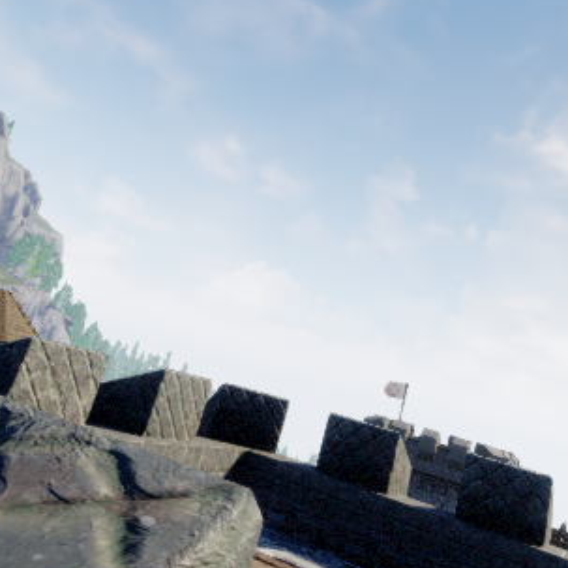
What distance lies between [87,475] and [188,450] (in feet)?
29.9

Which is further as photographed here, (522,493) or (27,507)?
(522,493)

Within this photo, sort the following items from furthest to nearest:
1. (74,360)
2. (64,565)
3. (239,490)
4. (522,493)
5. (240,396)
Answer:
(240,396) → (522,493) → (74,360) → (239,490) → (64,565)

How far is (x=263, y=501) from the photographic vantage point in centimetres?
1121

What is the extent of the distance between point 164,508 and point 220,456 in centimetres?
1005

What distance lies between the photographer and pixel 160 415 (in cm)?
978

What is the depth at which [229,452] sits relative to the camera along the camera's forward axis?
11.2 m

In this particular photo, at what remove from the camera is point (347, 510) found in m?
10.5

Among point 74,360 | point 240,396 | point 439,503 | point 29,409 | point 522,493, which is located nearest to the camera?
point 29,409

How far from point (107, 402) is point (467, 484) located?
229 inches

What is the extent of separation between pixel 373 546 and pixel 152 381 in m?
4.35

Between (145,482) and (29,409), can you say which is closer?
(145,482)

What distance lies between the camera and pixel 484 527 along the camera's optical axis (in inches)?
384

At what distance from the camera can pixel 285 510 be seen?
36.0ft

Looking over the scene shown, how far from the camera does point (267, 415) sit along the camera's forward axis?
12.1 metres

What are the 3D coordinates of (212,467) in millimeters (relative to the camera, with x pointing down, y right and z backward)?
(2930, -1080, -10799)

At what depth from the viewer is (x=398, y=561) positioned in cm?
996

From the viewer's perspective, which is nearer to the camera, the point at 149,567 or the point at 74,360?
the point at 149,567

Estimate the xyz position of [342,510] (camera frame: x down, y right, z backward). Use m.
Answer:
(3.61, 1.05, -10.54)

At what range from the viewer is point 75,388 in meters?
8.22

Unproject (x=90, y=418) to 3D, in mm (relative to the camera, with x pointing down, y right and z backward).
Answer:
(1949, -2862, -10036)

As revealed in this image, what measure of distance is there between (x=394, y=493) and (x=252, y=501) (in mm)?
10313

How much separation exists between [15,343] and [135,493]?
271 inches
